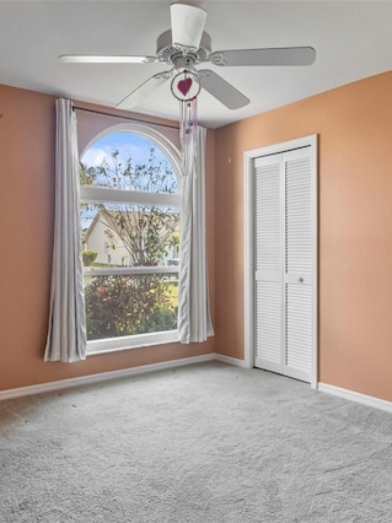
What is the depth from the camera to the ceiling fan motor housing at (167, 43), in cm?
233.8
